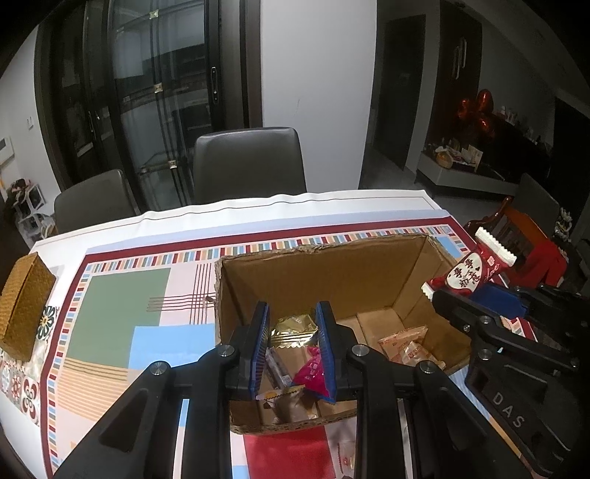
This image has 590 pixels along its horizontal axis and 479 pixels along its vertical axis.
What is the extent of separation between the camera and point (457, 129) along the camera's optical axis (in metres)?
1.739

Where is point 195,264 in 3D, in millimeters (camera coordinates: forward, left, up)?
(388, 178, -25)

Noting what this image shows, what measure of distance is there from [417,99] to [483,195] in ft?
4.709

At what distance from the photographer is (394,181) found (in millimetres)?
2239

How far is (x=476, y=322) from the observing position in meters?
0.084

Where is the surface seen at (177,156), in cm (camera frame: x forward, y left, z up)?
(118.6, 70.6, 57.9)

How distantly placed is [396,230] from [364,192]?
0.163m

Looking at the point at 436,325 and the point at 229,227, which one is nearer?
the point at 436,325

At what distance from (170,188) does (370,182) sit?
1854 mm

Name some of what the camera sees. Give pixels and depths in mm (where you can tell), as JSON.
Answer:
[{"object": "gold foil packet", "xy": [293, 330]}, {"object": "woven straw box", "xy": [22, 306]}, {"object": "pink wrapped sweet", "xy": [313, 372], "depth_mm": 219}, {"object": "open brown cardboard box", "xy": [332, 280], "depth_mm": 242}, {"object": "patterned tablecloth", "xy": [122, 295], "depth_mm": 328}]

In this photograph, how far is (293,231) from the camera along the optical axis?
455mm

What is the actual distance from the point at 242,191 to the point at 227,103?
2.235 feet

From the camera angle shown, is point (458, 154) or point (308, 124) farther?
point (458, 154)

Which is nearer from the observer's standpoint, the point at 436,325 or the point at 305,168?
the point at 436,325

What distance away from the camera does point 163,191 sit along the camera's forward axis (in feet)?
4.398

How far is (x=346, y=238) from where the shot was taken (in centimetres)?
44.2

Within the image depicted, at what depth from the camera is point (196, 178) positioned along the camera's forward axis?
2.320 ft

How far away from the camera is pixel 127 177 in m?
1.168
